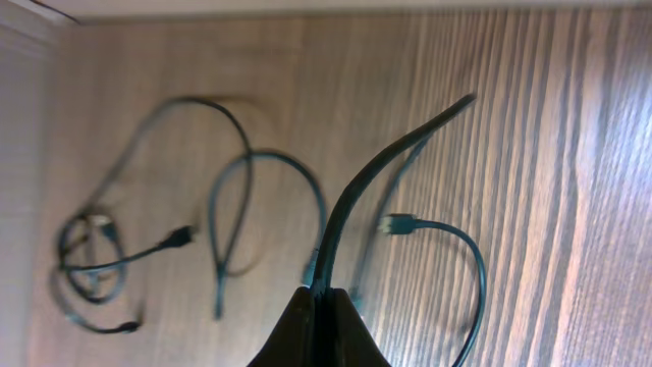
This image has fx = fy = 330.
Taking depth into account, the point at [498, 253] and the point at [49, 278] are 58.2 cm apart.
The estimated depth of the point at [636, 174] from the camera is 24.4 cm.
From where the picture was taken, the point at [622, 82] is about 24.7 cm away.
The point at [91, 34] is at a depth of 44.2 cm.
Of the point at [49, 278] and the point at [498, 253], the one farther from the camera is the point at [49, 278].
